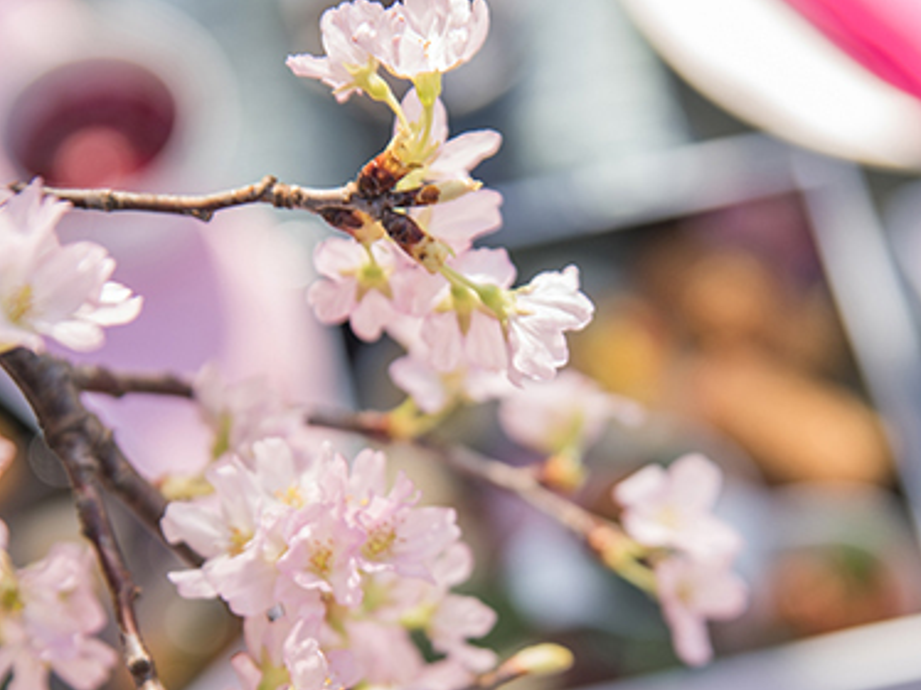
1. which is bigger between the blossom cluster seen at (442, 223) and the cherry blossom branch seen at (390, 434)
The cherry blossom branch.
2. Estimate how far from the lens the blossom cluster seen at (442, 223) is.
22.6 cm.
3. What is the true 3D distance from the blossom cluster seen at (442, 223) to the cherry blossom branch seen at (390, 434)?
8.0 cm.
